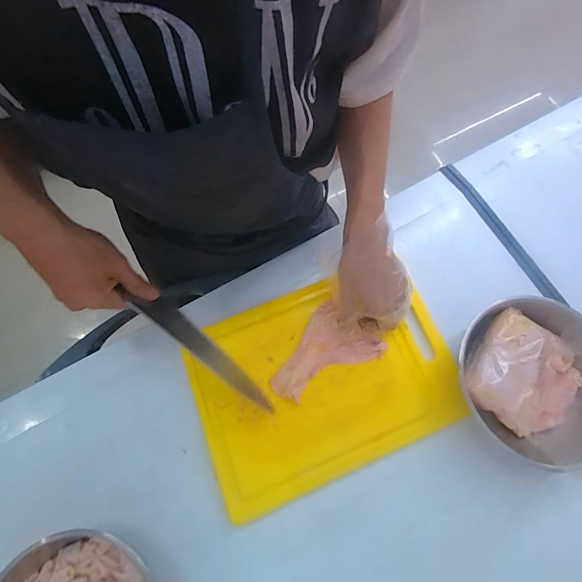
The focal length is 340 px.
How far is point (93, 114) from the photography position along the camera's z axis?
0.236 metres

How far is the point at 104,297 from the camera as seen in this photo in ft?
1.290

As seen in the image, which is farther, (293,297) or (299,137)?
(293,297)

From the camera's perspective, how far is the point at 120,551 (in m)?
0.432

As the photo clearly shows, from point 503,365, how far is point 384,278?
197 millimetres

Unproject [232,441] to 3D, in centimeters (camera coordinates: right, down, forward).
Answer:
(-7.5, 19.7, 47.1)

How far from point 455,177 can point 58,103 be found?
0.553 m

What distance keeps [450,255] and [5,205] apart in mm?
585

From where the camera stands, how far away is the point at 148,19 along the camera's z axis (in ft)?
0.585

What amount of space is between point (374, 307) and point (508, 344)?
188 mm

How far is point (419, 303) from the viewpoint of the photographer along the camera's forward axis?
49.6cm

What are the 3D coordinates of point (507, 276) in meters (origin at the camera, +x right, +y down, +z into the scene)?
(0.340, -0.022, 0.512)

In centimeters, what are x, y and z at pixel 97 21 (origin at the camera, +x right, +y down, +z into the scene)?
(-10.8, -15.2, 18.1)

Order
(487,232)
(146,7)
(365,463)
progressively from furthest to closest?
1. (487,232)
2. (365,463)
3. (146,7)

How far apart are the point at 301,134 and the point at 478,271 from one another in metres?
0.391

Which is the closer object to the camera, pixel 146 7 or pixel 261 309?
pixel 146 7

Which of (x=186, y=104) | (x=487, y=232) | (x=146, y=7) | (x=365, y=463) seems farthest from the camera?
(x=487, y=232)

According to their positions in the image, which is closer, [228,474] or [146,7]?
[146,7]

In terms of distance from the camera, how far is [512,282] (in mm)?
509

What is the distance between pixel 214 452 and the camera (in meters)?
0.467

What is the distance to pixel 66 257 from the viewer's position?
36.5 cm

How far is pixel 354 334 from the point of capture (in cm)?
47.7

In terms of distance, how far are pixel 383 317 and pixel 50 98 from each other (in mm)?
376
